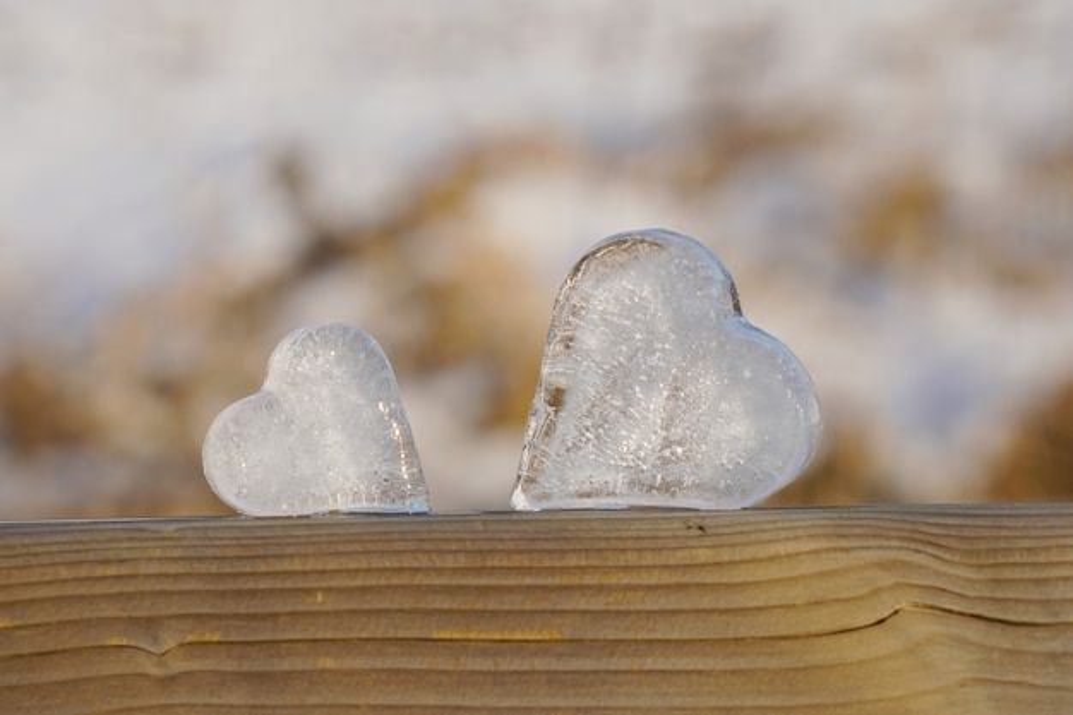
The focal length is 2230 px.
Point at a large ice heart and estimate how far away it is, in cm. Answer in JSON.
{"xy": [662, 388], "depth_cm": 34.0}
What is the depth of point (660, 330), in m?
0.343
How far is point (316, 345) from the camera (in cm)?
36.4
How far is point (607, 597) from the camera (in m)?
0.300
